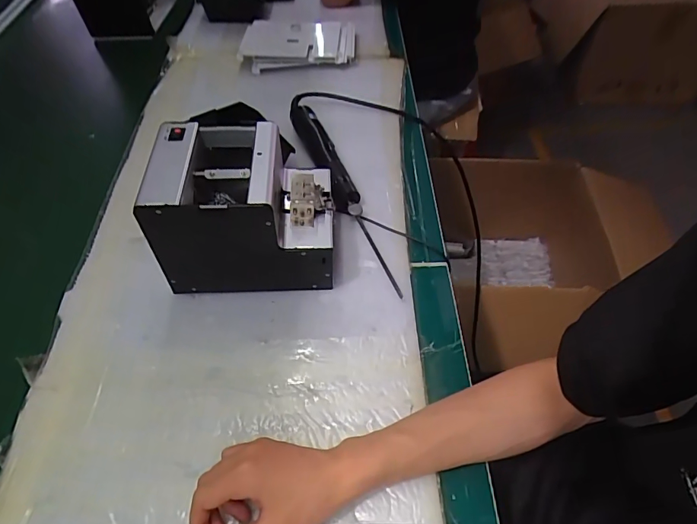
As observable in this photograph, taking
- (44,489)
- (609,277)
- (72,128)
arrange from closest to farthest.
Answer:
(44,489) → (72,128) → (609,277)

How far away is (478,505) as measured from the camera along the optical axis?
15.25 inches

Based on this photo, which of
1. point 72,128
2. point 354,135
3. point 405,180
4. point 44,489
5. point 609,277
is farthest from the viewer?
point 609,277

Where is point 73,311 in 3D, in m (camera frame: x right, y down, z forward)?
(-0.305, 0.055, 0.498)

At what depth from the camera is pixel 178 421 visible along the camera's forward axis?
0.426 metres

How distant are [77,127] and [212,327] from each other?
3.210ft

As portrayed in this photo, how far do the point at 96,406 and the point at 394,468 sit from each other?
0.292 meters

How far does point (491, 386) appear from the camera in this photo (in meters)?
0.406

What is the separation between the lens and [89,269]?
0.524 meters

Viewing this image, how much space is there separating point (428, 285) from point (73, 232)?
1381 mm

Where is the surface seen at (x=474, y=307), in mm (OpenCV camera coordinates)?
(241, 87, 860)

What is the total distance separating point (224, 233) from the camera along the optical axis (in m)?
0.432

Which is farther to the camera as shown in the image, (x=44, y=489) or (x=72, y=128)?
(x=72, y=128)

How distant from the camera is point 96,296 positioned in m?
0.506

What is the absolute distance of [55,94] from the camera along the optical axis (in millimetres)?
1107

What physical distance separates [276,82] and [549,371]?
2.175 ft

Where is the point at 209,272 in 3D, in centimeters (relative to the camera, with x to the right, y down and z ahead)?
(-14.9, 1.1, 48.0)

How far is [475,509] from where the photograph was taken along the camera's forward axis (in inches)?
15.20

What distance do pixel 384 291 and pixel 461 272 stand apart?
2.535 ft

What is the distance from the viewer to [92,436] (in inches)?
16.37

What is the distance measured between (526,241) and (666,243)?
0.613 m

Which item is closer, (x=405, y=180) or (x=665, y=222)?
(x=405, y=180)

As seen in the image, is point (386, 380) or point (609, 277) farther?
point (609, 277)
